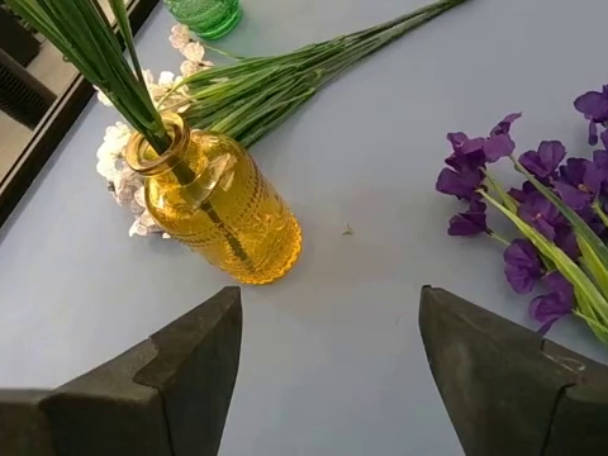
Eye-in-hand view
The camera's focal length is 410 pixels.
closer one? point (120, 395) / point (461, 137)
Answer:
point (120, 395)
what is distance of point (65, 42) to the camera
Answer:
15.8 cm
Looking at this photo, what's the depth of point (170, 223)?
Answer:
21.5 cm
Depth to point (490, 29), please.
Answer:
31.2 cm
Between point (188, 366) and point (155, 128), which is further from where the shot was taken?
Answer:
point (155, 128)
